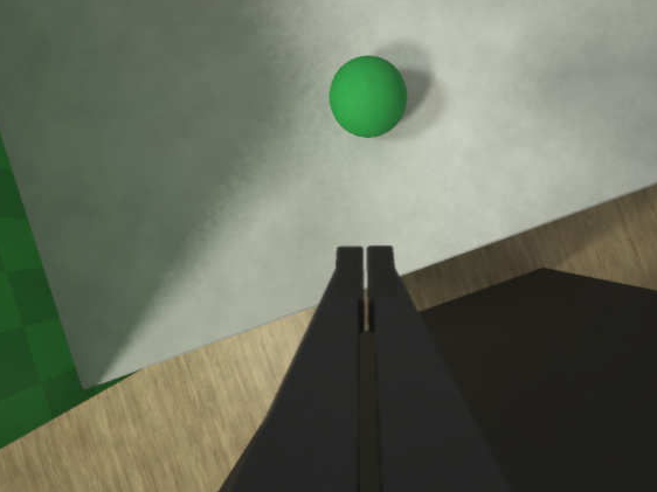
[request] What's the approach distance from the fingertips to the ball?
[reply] 199 millimetres.
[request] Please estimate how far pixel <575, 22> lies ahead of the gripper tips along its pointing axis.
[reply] 300 millimetres.
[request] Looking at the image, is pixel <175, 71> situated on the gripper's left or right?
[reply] Left.
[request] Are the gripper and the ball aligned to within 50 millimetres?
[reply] Yes.
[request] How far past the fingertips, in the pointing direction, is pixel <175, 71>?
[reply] 290 millimetres.
